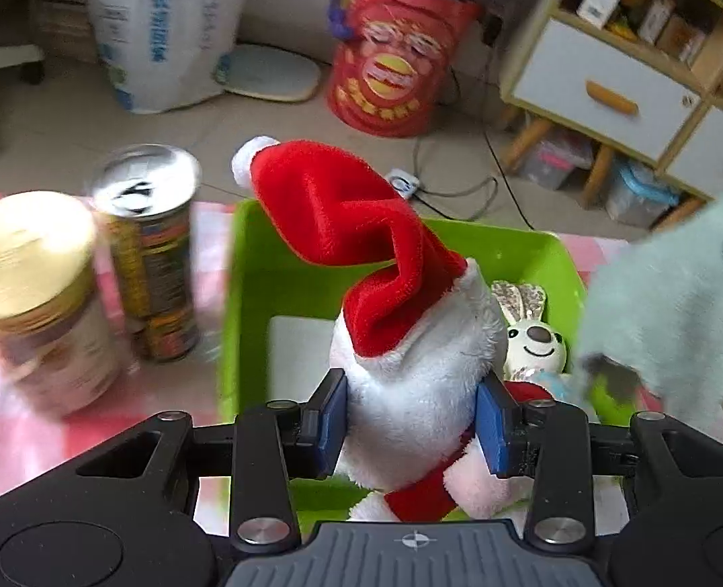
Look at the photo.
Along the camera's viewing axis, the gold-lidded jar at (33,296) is 7.3 inches out.
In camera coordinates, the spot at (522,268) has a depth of 15.3 inches.
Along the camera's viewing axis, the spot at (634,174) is 39.9 inches out.
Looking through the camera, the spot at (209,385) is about 11.6 inches away.
